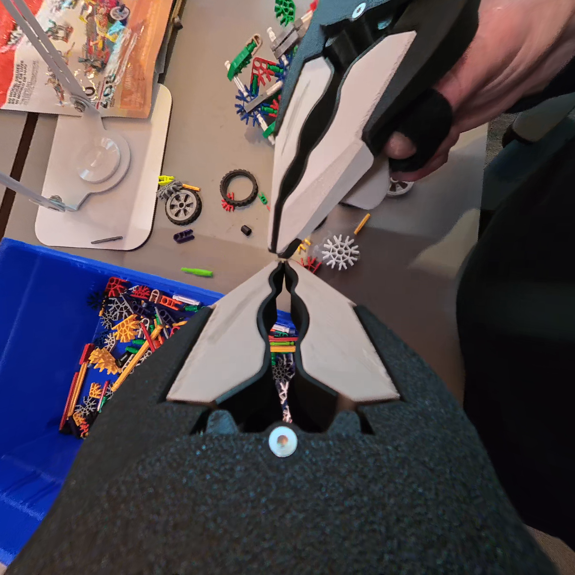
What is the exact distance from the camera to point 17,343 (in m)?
0.22

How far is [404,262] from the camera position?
25.0cm

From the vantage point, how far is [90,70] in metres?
0.34

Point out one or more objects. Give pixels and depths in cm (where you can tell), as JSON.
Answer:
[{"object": "red connector", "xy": [312, 264]}, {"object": "partly built assembly", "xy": [261, 81]}, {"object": "blue bin", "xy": [46, 311], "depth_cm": 23.6}, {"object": "purple clip", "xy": [183, 235], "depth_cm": 28.7}, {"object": "white snowflake connector", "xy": [340, 251], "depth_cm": 25.9}, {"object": "green rod", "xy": [197, 272], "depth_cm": 27.5}]

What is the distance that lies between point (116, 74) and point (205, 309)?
0.41 m

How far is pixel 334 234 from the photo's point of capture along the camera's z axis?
26.4 cm

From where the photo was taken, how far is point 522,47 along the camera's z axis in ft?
0.38

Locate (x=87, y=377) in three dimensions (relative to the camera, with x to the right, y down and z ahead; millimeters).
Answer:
(-233, 105, 281)

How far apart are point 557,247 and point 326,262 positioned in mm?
171

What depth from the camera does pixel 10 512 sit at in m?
0.19

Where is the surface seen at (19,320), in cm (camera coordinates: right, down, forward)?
(-24.2, 3.0, 21.8)

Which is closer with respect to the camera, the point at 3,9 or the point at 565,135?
the point at 3,9

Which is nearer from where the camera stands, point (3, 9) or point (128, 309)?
point (128, 309)

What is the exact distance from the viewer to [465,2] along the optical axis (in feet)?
0.26

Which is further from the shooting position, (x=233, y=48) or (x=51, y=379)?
(x=233, y=48)

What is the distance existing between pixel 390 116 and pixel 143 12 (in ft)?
1.41

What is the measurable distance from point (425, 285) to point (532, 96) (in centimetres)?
15.2

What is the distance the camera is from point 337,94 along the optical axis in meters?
0.11
